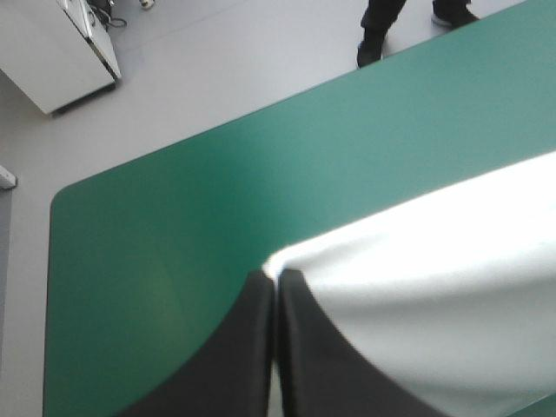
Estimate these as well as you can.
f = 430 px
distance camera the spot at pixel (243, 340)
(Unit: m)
0.081 meters.

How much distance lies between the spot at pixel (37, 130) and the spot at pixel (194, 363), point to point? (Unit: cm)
256.7 centimeters.

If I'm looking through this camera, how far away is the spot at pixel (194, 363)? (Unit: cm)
7.3 centimeters.

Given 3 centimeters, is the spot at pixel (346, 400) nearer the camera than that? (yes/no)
No.

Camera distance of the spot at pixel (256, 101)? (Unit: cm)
199.2 centimeters.

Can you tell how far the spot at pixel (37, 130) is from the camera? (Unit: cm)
229.8 centimeters.

